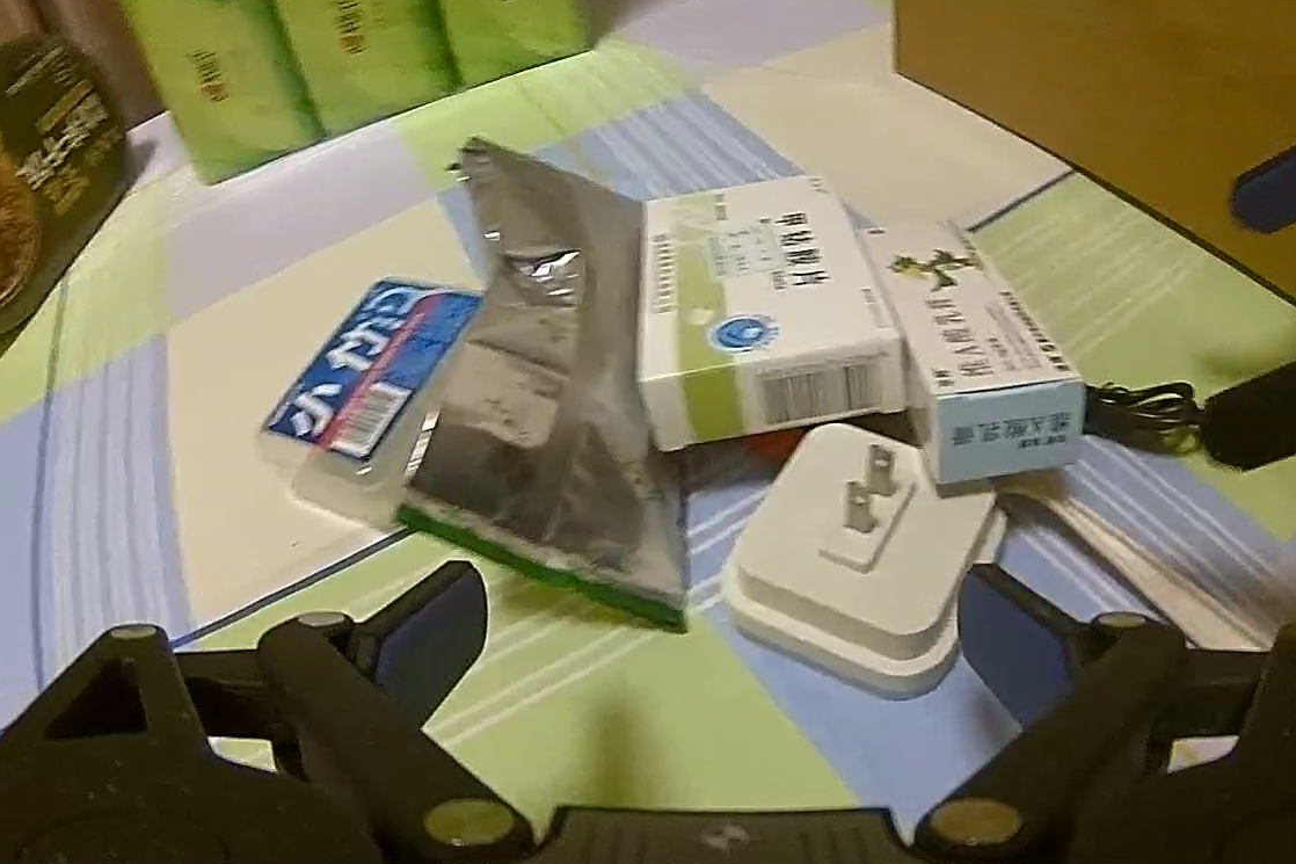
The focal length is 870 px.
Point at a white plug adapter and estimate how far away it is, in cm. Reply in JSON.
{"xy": [846, 571], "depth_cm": 20.5}
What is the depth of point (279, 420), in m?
0.25
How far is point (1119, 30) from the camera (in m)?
0.30
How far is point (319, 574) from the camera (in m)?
0.25
